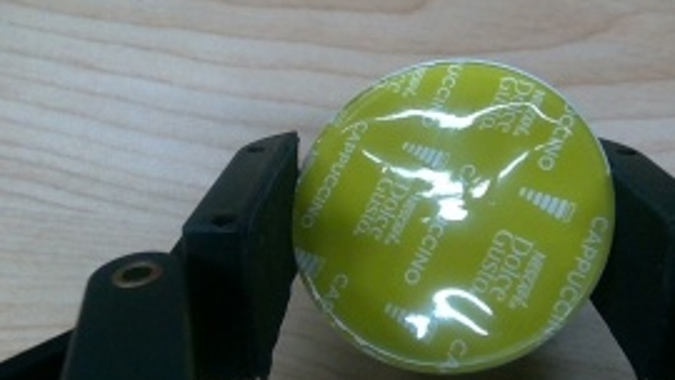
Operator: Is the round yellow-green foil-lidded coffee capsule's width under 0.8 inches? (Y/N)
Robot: N
